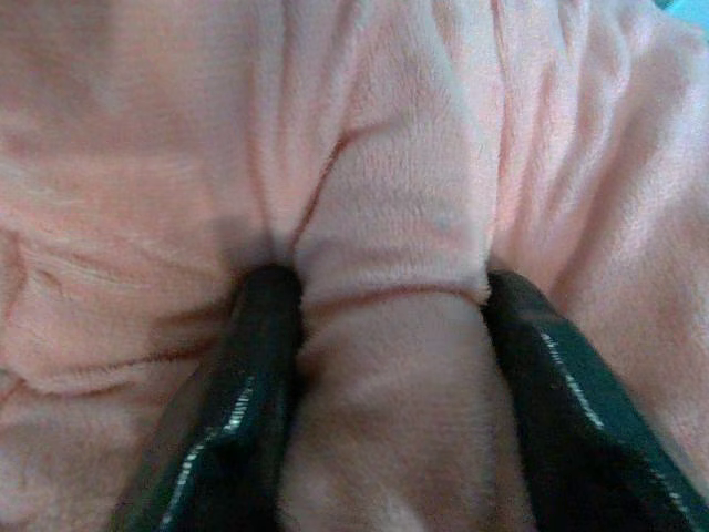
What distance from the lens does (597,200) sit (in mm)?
98

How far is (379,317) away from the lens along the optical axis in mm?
72

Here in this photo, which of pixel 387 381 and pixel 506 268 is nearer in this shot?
pixel 387 381

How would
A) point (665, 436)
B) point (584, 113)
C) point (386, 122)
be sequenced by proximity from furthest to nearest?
1. point (584, 113)
2. point (386, 122)
3. point (665, 436)

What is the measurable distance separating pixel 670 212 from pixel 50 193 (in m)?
0.117

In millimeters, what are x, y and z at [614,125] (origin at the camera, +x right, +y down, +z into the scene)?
(58, -32, 101)

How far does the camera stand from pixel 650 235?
9.3 centimetres

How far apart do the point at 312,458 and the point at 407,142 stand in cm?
5.3

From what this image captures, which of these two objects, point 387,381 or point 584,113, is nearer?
point 387,381

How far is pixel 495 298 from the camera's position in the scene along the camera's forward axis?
0.084 metres

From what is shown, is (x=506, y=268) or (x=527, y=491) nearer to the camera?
(x=527, y=491)

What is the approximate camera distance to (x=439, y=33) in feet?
0.263

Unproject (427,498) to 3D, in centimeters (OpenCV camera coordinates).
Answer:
(0.9, 3.1, 6.0)

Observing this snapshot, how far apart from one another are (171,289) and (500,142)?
73 millimetres

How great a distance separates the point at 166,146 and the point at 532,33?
77mm

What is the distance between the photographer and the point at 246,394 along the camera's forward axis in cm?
6.1

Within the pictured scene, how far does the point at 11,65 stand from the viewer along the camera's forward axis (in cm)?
7.0

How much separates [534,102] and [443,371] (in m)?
0.064

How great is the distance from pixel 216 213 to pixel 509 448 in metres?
0.063

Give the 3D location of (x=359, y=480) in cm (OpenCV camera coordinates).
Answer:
(0.0, 3.0, 6.2)

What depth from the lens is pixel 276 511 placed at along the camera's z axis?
0.062 m

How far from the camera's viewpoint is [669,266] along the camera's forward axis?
8.8 centimetres

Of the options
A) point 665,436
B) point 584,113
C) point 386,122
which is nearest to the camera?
point 665,436
